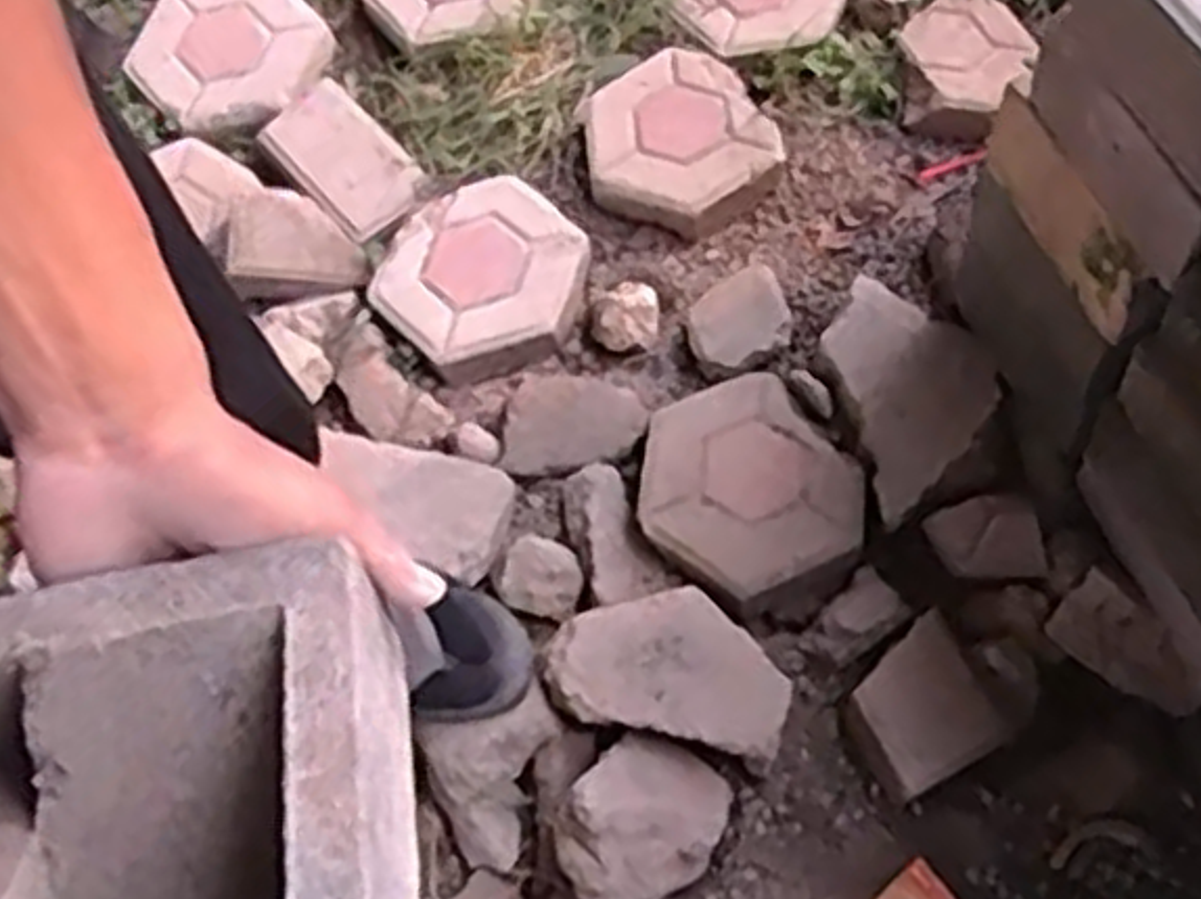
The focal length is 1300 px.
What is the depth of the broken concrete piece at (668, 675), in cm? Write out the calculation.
Edges: (550, 642), (792, 699)
Actual size ≈ 20.9 cm
Size in the image = sqrt((792 - 550)^2 + (699 - 642)^2) = 249 px
Distance = focal length * actual size / size in the image = 1300 * 20.9 / 249 = 109.1 cm
